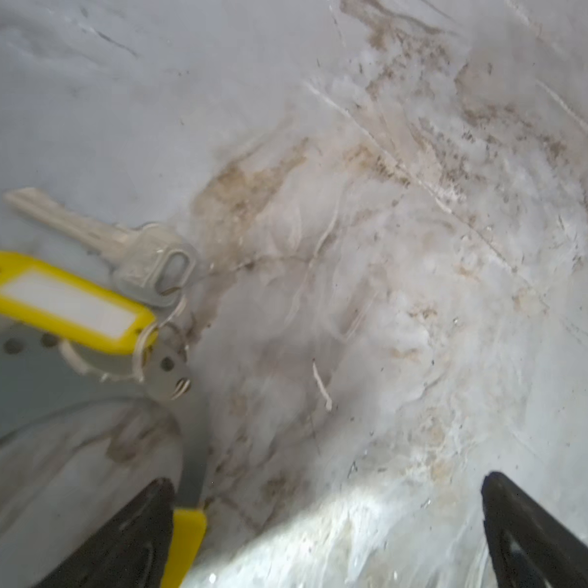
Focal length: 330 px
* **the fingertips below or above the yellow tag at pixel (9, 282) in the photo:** below
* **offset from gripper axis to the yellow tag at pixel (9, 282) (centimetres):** left by 8.2; up by 5.5
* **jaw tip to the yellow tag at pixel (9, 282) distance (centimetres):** 10.1
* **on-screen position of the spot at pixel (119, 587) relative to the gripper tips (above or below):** below
